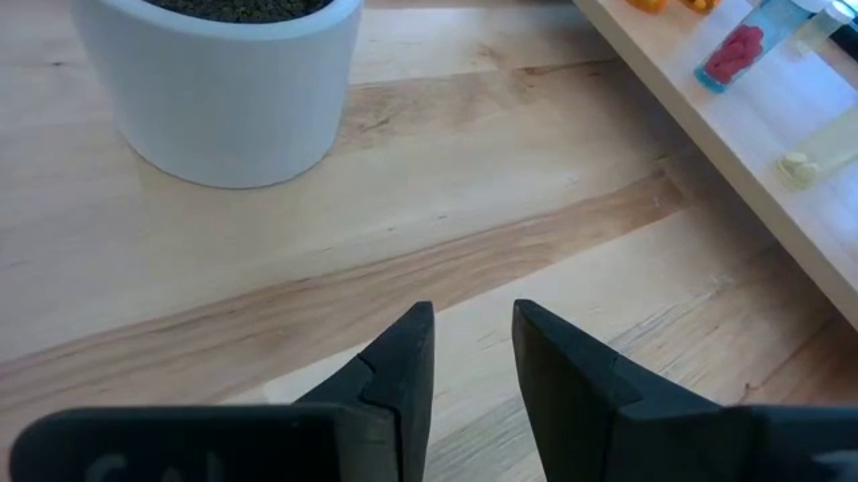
If the small bottle at (779, 24) slid a bit leftward in the camera's view, would the room between it and the gripper become larger or smaller?
A. larger
B. smaller
Answer: B. smaller
Does the white plant pot at (228, 89) appear somewhere other than right of the photo's centre?
A. yes
B. no
Answer: A. yes
Moving the white plant pot at (228, 89) away from the photo's centre by pulling: which side is the puller on, right or left?
A. right
B. left
Answer: B. left
